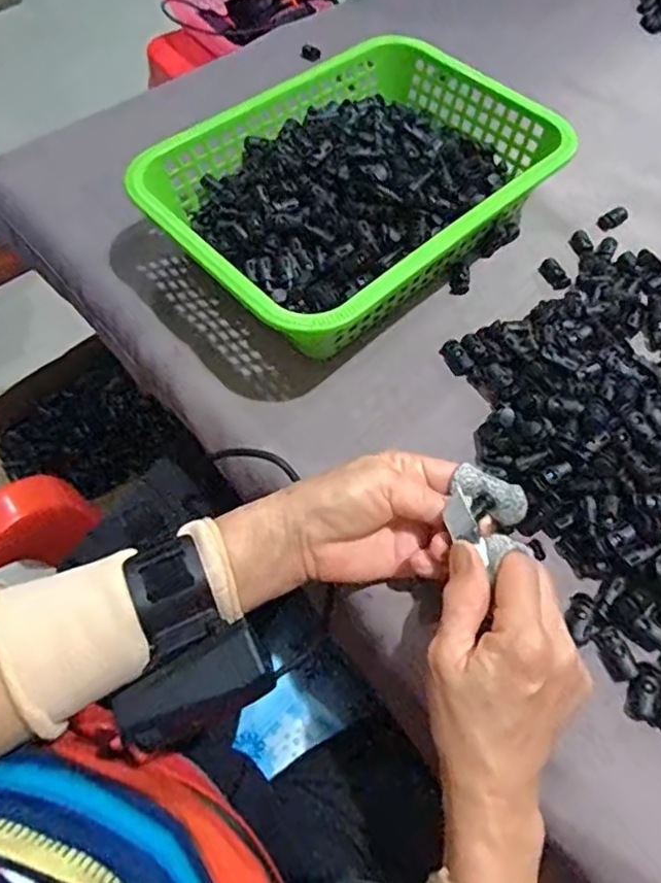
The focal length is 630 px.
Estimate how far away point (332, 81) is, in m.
0.447
